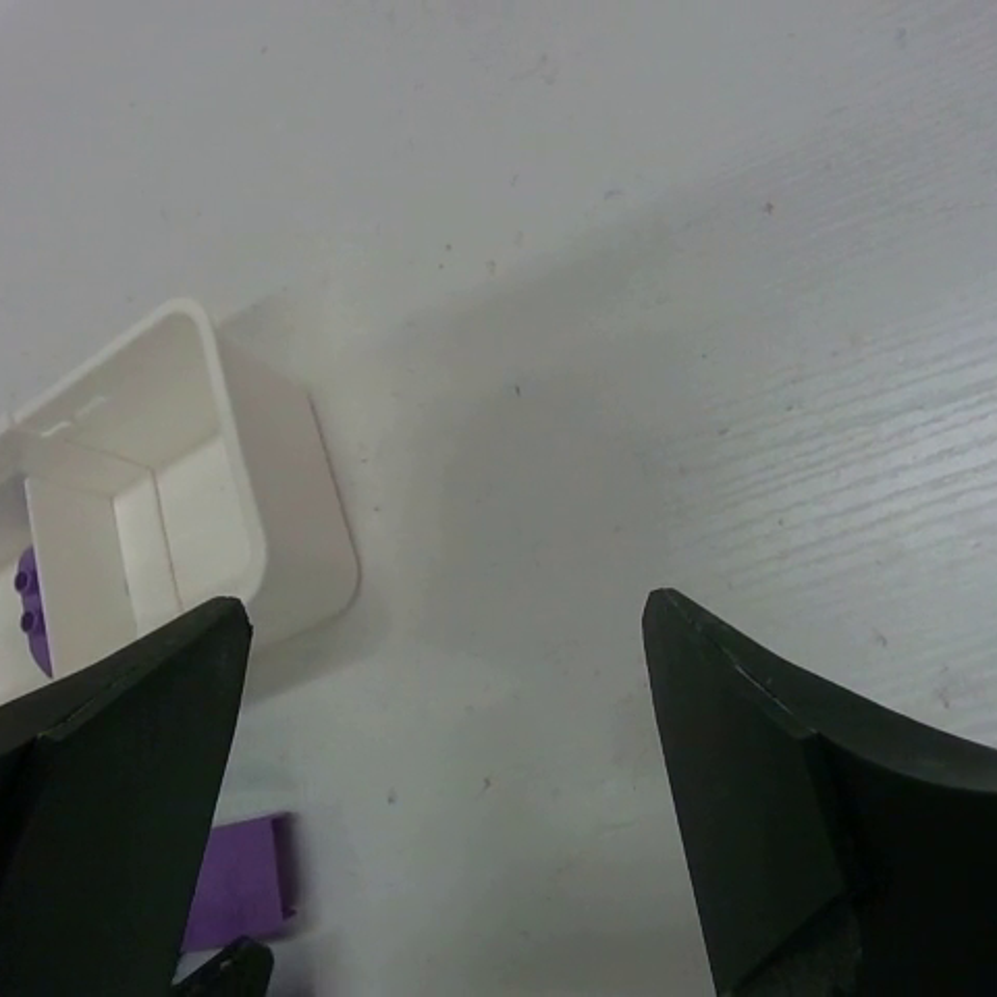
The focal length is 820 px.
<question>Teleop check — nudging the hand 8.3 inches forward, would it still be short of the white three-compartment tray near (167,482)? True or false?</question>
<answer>false</answer>
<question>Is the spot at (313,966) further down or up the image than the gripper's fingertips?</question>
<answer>In the image, the spot at (313,966) appears further down.</answer>
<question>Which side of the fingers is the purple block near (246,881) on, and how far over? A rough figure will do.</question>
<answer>The sideways correction needed to align the end effector with the purple block near (246,881) is 6 centimetres left.</answer>
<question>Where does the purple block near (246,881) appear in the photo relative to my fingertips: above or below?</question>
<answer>In the photo, the purple block near (246,881) is below the fingertips.</answer>
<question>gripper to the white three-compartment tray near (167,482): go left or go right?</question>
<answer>Aligning the TCP with the white three-compartment tray near (167,482) requires a shift to the left.</answer>
